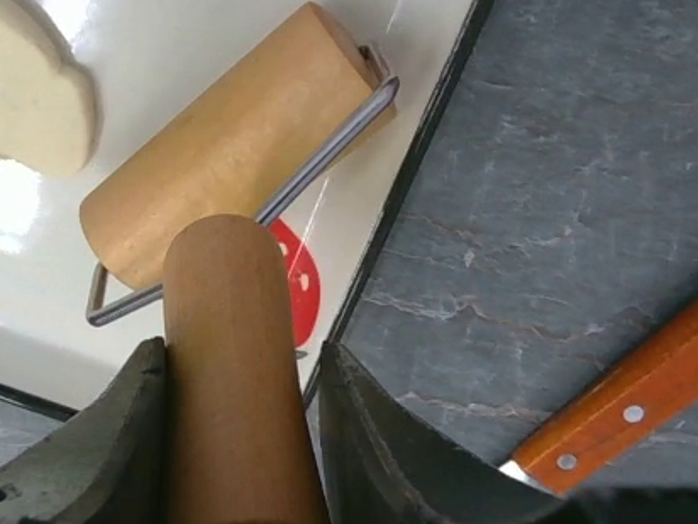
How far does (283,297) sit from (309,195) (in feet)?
0.332

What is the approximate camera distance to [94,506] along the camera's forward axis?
0.234ft

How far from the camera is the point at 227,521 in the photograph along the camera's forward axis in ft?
0.344

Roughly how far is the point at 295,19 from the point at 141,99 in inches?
2.64

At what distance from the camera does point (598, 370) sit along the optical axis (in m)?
0.277

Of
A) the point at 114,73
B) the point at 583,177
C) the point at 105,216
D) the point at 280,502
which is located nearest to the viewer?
the point at 280,502

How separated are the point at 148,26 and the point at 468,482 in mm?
187

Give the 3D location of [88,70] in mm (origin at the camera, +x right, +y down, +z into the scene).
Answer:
(-83, -61, 226)

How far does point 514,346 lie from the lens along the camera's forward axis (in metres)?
0.272

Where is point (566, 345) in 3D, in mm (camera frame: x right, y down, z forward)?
(77, 30, 273)

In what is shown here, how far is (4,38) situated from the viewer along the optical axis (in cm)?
21.8

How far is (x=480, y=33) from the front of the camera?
0.747ft

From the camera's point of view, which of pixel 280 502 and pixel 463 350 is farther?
pixel 463 350

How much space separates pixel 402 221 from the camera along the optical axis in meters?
0.252

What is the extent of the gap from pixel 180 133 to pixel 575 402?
0.175m

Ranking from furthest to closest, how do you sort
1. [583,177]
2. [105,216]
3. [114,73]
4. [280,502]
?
[583,177]
[114,73]
[105,216]
[280,502]

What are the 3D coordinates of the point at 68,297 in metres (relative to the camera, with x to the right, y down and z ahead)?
(-0.103, 0.013, 0.257)

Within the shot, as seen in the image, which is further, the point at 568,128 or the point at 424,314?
the point at 424,314

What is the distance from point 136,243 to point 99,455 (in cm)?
12.9

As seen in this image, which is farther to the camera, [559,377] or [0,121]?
[559,377]

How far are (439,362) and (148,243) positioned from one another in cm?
12.1

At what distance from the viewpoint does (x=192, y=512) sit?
107 mm

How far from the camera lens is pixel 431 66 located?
9.02 inches
